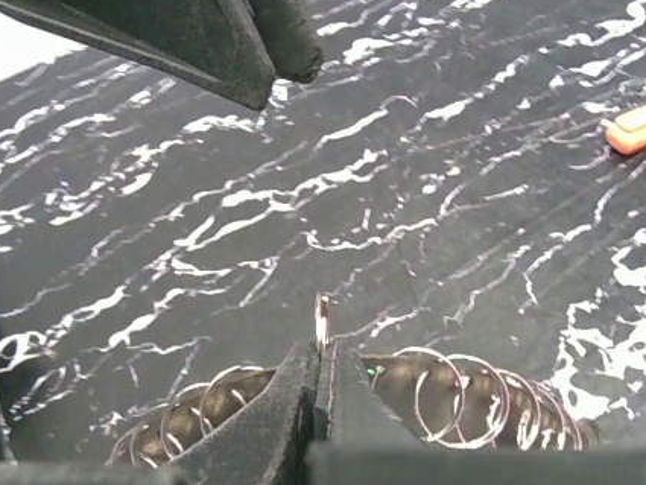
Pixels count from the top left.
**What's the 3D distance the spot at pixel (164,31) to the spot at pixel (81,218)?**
Around 331 mm.

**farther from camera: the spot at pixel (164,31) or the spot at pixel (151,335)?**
The spot at pixel (151,335) lies farther out.

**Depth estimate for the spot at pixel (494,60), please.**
Roughly 507 mm from the viewpoint.

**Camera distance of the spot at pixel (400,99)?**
Looks like 497 mm.

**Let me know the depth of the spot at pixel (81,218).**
Roughly 481 mm.

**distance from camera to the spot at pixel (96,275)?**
Approximately 432 mm.

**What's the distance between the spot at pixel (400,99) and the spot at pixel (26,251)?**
My estimate is 289 mm.

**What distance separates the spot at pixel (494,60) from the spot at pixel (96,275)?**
Best guess: 330 mm.

